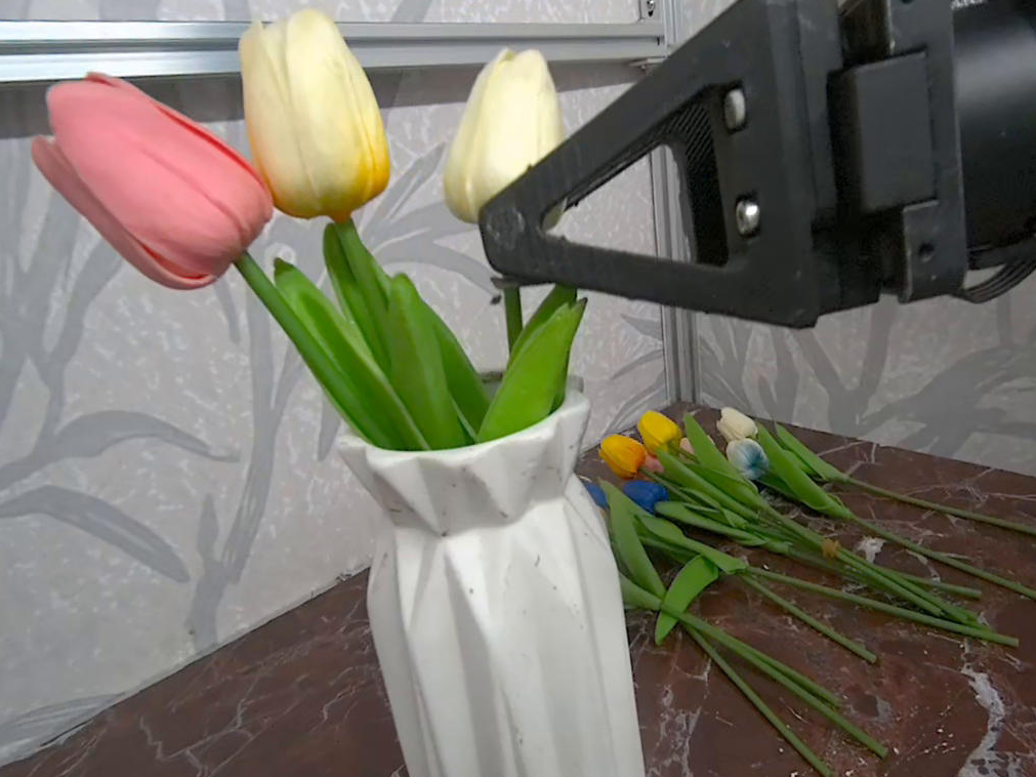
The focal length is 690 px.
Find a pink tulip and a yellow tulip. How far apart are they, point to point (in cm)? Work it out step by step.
Pink tulip: pixel (168, 194), depth ≈ 14.7 cm
Yellow tulip: pixel (318, 138), depth ≈ 16.4 cm
Offset across the image ≈ 3.1 cm
Depth offset = 16.4 - 14.7 = 1.7 cm
Distance = √(offset across the image² + depth offset²) = √(3.1² + 1.7²) = 3.5 cm
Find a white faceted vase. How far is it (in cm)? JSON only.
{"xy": [496, 596], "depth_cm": 18.6}
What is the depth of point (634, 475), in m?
0.649
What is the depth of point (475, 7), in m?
0.633
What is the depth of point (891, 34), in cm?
13.4
